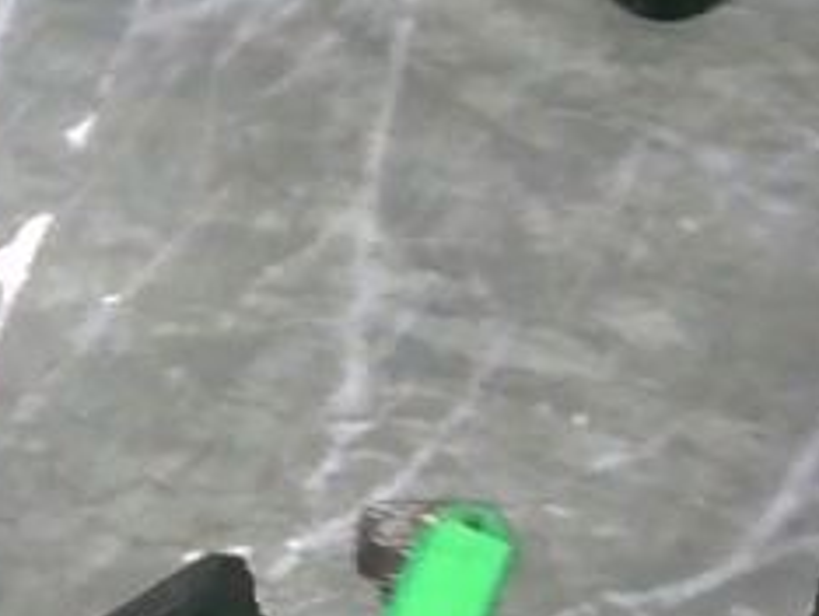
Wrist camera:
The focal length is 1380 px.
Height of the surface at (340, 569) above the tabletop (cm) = 0.0
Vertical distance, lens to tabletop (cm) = 32.2
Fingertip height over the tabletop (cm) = 17.3
